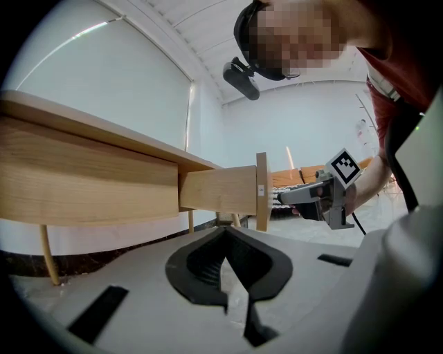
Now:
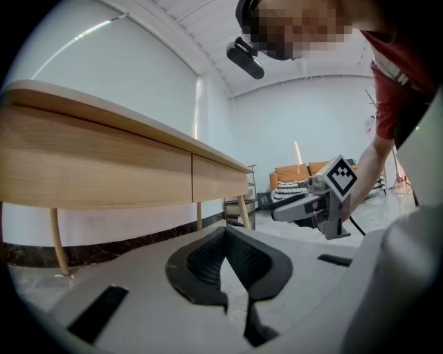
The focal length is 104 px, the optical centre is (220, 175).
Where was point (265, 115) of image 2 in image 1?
[257, 121]
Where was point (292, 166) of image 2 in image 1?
[284, 171]
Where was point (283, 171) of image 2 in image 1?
[275, 176]
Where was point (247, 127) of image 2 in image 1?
[239, 133]
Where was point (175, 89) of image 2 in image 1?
[168, 95]
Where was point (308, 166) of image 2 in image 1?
[300, 171]
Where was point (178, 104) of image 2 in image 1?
[170, 109]
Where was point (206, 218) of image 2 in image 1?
[198, 225]
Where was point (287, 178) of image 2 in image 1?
[280, 183]
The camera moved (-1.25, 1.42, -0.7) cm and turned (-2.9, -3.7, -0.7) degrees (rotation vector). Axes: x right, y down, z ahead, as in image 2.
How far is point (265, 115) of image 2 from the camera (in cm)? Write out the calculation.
Match in image 1: (257, 121)
Lens distortion: too large to triangulate
Depth ≈ 200.3 cm
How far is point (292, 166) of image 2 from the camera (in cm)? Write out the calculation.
Match in image 1: (284, 171)
Lens distortion: too large to triangulate
Depth ≈ 152.5 cm
